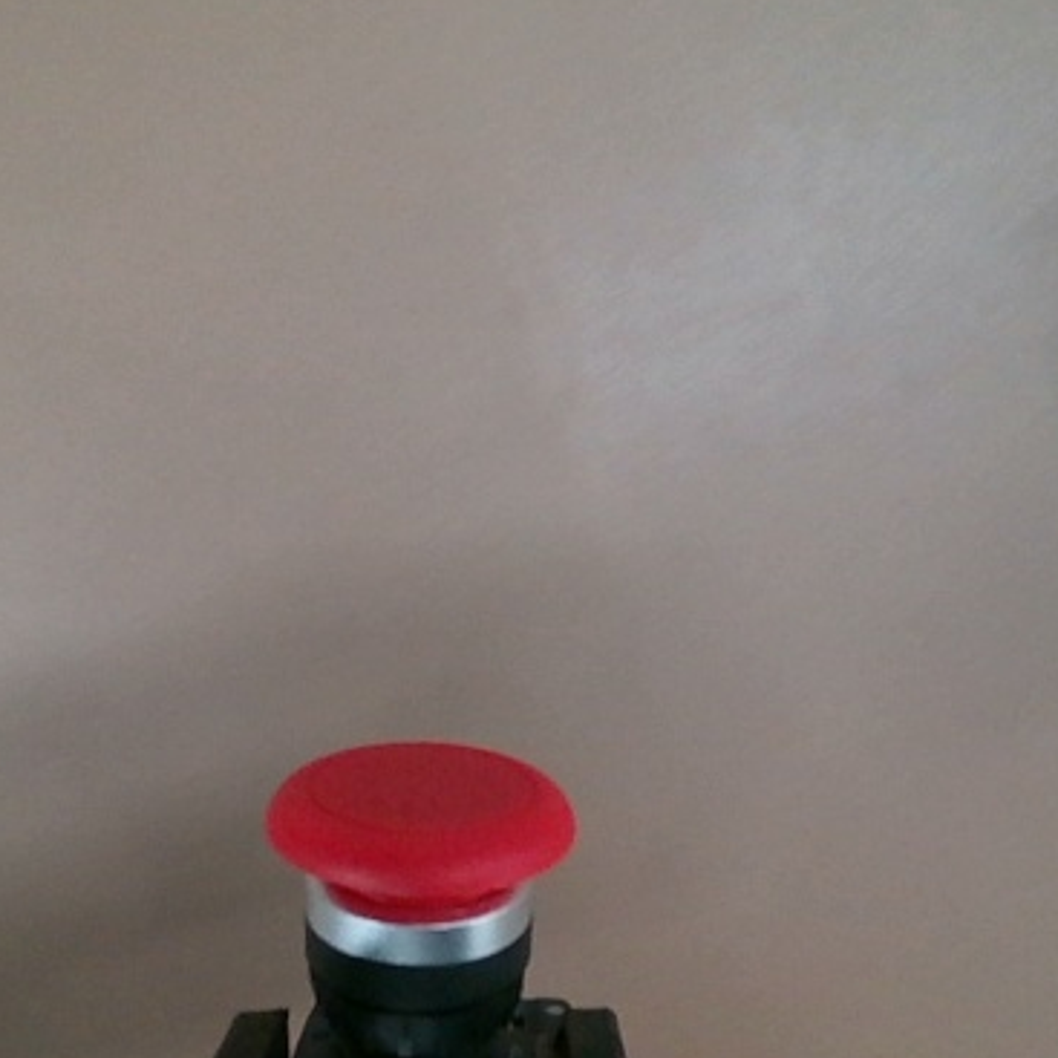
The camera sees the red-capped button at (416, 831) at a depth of 13.7 cm.
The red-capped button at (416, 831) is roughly 3.8 cm across.
